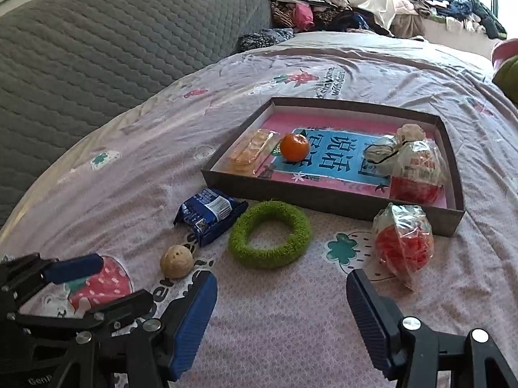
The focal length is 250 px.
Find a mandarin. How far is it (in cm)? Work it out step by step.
Position in the image: (295, 147)
Edges: (279, 148), (310, 148)
Span in the image = 310 - 279 = 31 px
Actual span ~ 3.9 cm
Distance = focal length * actual span / span in the image = 250 * 3.9 / 31 = 31.5 cm
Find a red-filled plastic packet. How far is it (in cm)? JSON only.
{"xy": [419, 177], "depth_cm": 20.9}
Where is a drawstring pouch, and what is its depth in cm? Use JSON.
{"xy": [386, 153], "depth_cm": 28.1}
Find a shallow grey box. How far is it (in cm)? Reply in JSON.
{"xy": [327, 206], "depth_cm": 25.3}
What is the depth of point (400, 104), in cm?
42.9
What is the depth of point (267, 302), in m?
0.187
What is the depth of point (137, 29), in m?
0.610
